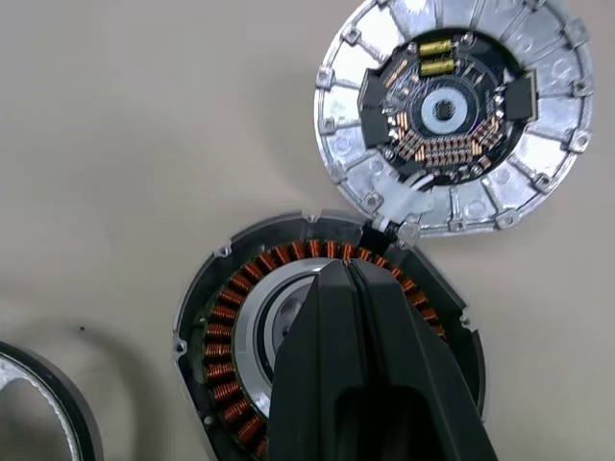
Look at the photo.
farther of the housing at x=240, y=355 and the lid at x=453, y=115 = The lid.
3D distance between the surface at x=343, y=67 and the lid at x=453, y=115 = 4.2cm.
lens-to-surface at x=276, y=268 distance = 12.7cm.
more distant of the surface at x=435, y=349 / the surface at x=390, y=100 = The surface at x=390, y=100.
